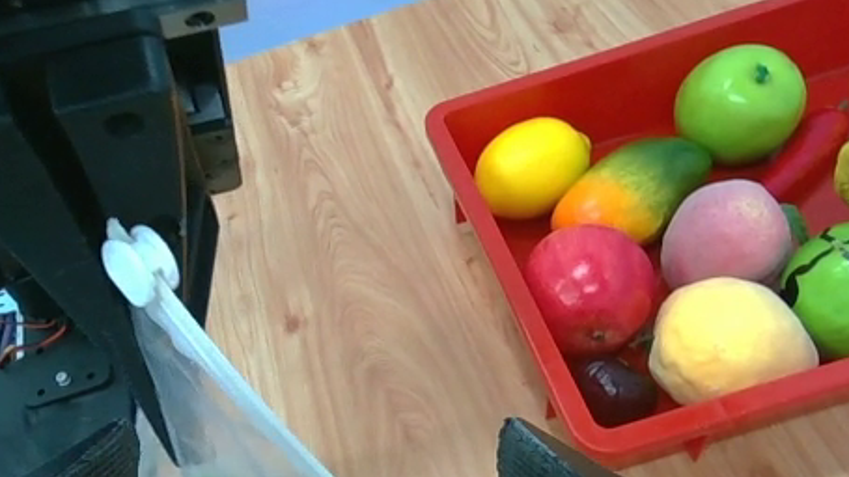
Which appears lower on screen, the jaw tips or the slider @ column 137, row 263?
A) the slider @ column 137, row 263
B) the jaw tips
B
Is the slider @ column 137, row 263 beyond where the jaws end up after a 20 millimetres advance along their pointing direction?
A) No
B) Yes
B
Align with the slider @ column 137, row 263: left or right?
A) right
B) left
B
